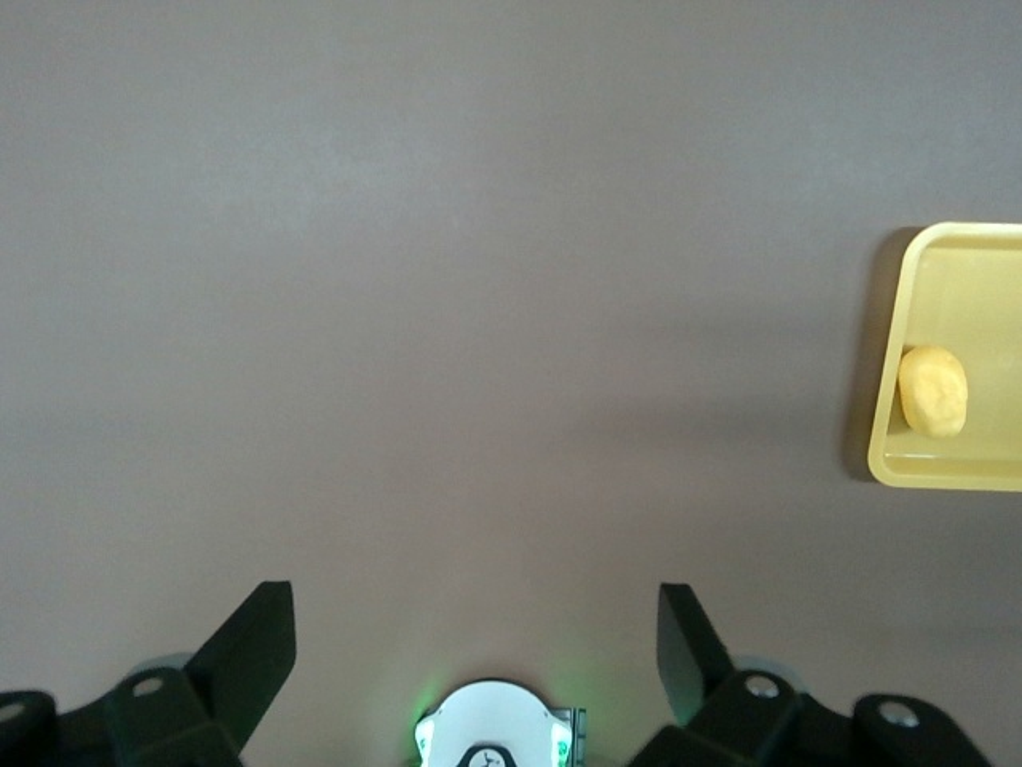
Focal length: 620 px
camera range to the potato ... 60.4 cm
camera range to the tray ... 59.7 cm
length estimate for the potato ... 8.9 cm
